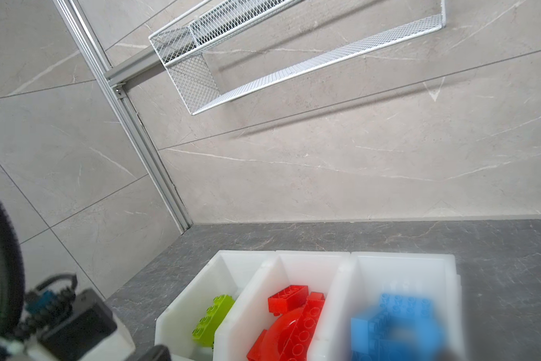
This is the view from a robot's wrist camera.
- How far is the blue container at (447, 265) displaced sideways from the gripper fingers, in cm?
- 16.1 cm right
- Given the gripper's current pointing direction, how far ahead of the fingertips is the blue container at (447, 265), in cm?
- 16.6 cm
